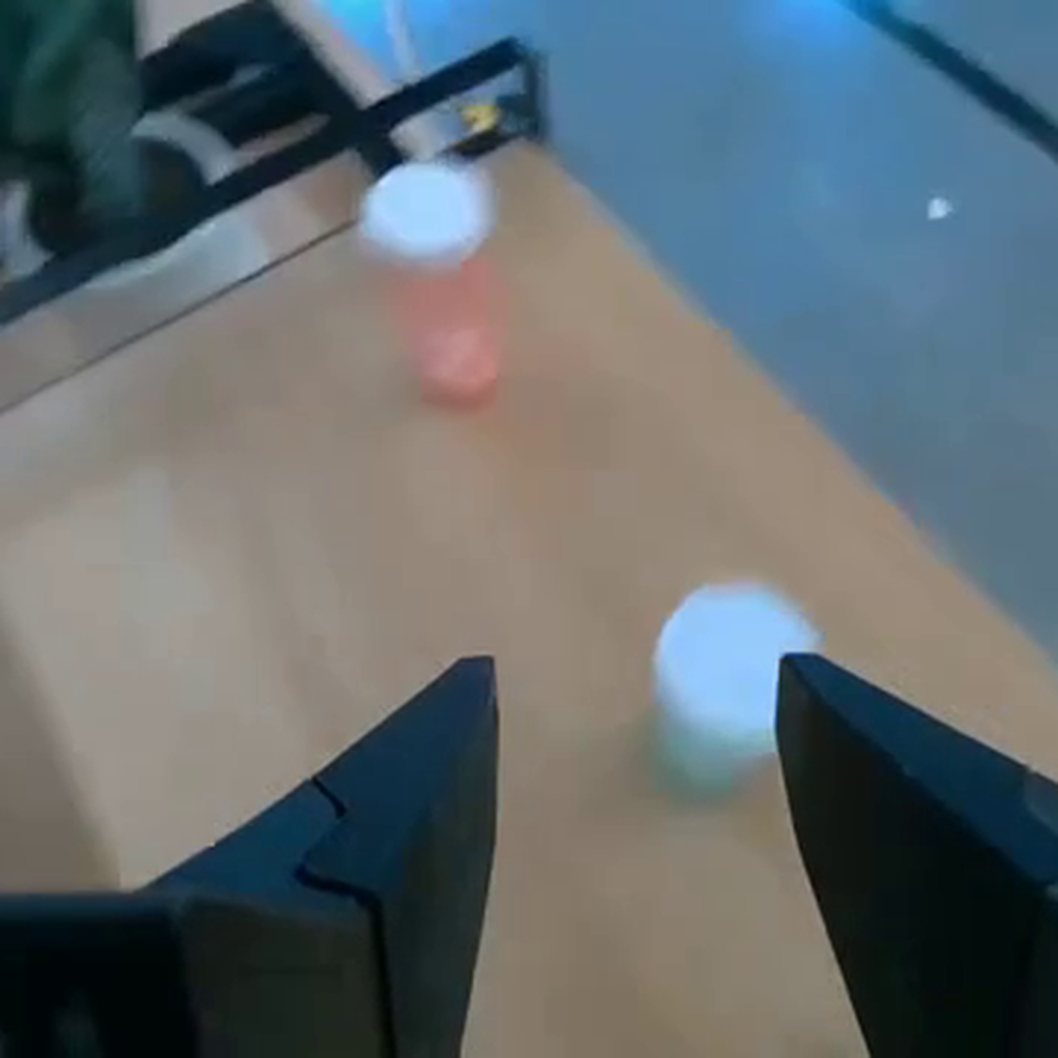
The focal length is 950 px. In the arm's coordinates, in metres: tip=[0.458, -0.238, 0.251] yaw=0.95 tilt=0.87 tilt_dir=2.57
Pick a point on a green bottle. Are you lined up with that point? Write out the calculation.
Green bottle: pixel (724, 683)
Spot straight below the gripper: (639, 861)
Offset right in the image ≈ 0.013 m
Offset up in the image ≈ 0.015 m
Image right, in the arm's axes = (cos(yaw), sin(yaw)) = (cos(0.95), sin(0.95)) = (0.582, 0.813)
Image up, in the arm's axes = (-sin(yaw), cos(yaw)) = (-0.813, 0.582)
Move = offset right × image right + offset up × image up = 0.013 × (0.582, 0.813) + 0.015 × (-0.813, 0.582) = (-0.005, 0.019) m
New position = tip + move = (0.458, -0.238) + (-0.005, 0.019) = (0.453, -0.219) m
Distance to move = √((-0.005)² + 0.019²) = 0.01965 m
Lined up (within 0.02 m)? 0.01965 < 0.02, so yes
